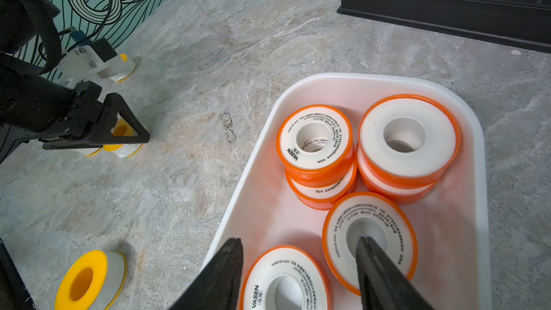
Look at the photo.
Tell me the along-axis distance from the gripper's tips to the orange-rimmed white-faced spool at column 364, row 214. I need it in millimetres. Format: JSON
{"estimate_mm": 59}
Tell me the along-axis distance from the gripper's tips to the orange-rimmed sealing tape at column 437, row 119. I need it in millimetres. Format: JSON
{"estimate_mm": 85}
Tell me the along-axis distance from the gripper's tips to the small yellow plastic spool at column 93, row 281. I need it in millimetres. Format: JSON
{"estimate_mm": 60}
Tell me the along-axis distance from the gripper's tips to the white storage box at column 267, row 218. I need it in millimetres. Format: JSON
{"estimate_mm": 80}
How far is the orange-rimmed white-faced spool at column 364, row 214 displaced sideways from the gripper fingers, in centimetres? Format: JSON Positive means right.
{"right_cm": 5.5}
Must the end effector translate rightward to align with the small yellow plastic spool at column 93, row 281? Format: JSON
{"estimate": false}
